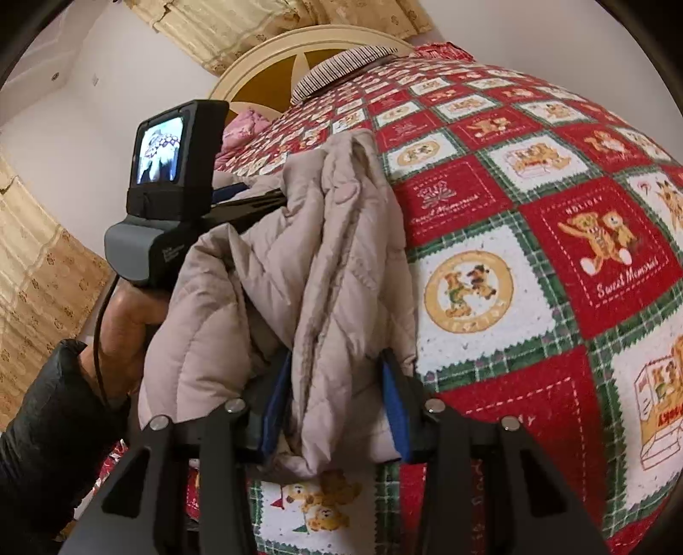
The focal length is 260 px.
Does the surface at (437, 191) sit beyond the 40 cm mark from the camera?
A. Yes B. No
-> B.
How far off is the surface at (297, 201) from whoever took this picture?
A. 14.3 cm B. 7.9 cm C. 25.8 cm D. 4.4 cm
-> A.
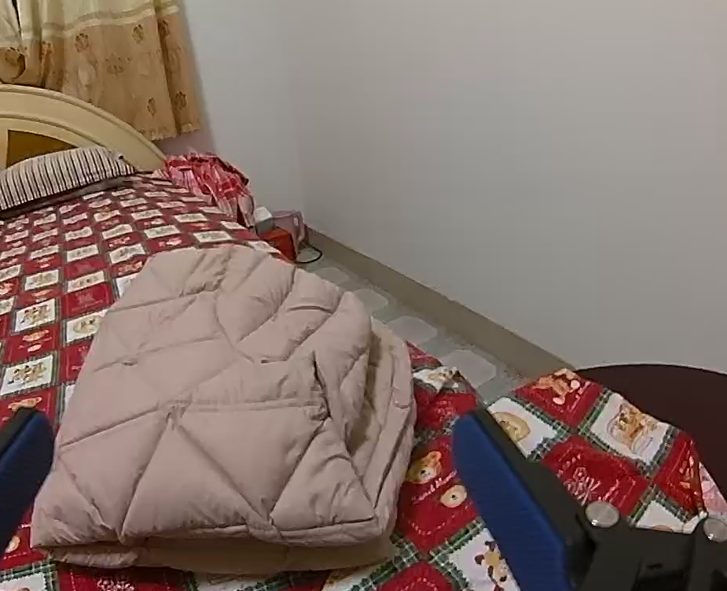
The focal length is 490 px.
Does the surface at (537, 81) sit beyond the 90 cm mark from the camera?
A. Yes B. No
-> A.
How far off is the surface at (171, 93) from whoever took this picture?
A. 182.8 cm B. 272.7 cm
-> A.
